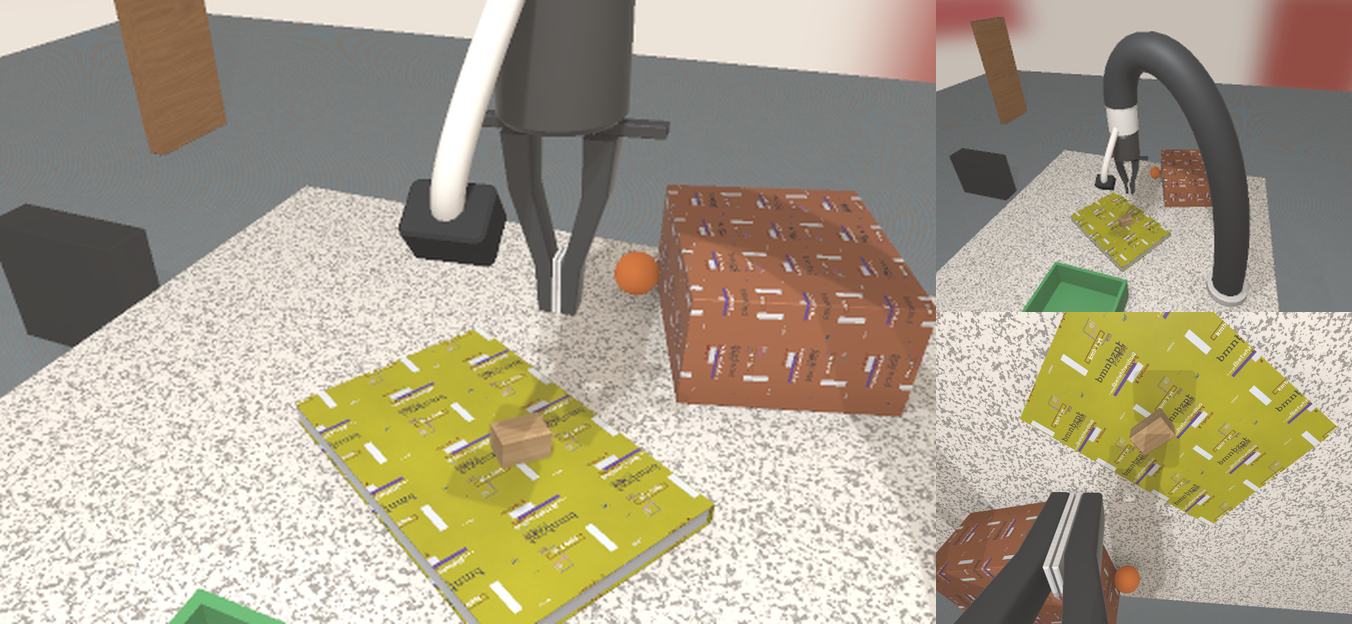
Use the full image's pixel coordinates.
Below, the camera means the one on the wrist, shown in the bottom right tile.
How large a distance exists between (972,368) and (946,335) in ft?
0.096

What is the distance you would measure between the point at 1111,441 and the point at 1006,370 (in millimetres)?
115

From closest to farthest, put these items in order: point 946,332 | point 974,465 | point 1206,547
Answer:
point 946,332
point 974,465
point 1206,547

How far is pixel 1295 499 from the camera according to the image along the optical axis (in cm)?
29.5

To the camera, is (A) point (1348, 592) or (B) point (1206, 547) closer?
(B) point (1206, 547)

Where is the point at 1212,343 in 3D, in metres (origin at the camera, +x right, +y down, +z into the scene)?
(0.053, -0.096, 0.187)

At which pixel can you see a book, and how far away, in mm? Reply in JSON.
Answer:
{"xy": [1194, 389], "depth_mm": 208}

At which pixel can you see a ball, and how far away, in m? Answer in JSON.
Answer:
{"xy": [1127, 579], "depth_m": 0.359}

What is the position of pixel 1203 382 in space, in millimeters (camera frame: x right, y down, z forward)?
(51, -72, 204)

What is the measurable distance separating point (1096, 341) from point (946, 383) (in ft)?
0.521

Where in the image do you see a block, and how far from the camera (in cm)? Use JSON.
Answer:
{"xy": [1152, 432], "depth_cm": 20.7}

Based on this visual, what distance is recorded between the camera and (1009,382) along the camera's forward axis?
22.8 centimetres

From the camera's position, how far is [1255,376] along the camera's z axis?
19.9 centimetres

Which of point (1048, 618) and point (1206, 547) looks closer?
point (1048, 618)

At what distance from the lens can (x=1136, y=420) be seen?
0.226 m

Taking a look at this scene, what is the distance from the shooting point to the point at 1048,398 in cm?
21.8

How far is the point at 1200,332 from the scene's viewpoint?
0.183m

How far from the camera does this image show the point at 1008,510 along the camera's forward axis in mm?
317

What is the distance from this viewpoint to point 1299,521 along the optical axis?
31.7 centimetres

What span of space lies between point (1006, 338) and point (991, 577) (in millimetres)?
235
